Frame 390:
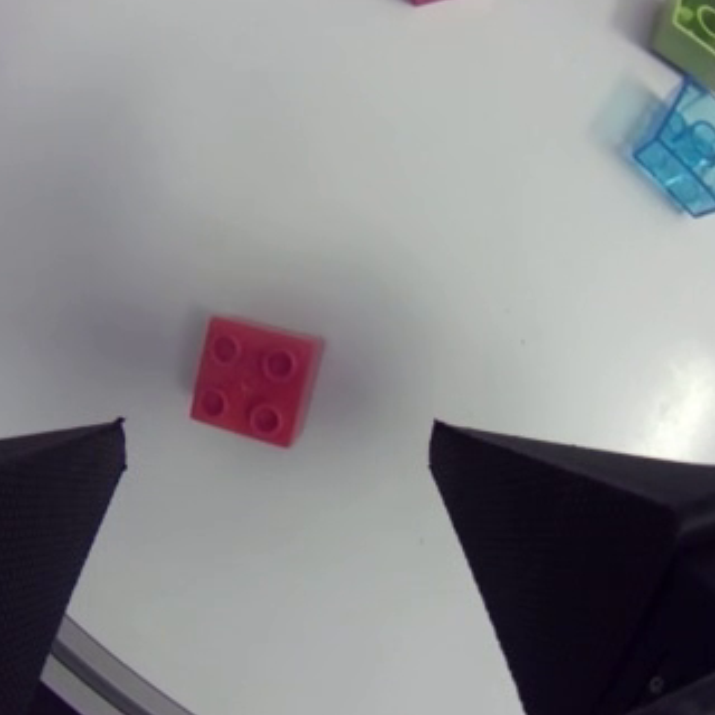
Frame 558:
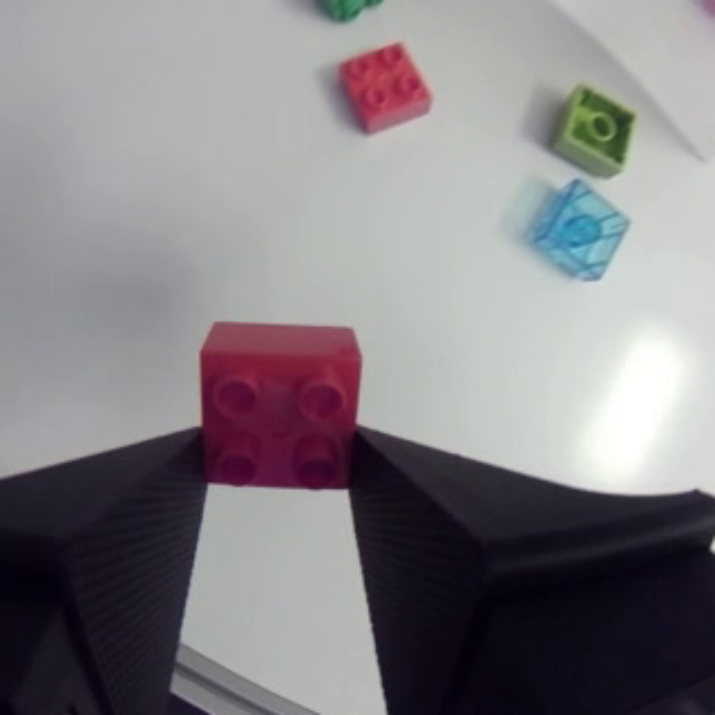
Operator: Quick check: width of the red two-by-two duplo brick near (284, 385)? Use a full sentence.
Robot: To grasp the red two-by-two duplo brick near (284, 385), the gripper must open about 30 mm.
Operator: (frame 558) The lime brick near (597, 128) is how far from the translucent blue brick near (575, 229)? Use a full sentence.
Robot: The estimated distance from the lime brick near (597, 128) to the translucent blue brick near (575, 229) is 52 mm.
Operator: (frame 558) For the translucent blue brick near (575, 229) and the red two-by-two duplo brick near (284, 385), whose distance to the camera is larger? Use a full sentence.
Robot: When the translucent blue brick near (575, 229) and the red two-by-two duplo brick near (284, 385) are compared by camera distance, the farther is the translucent blue brick.
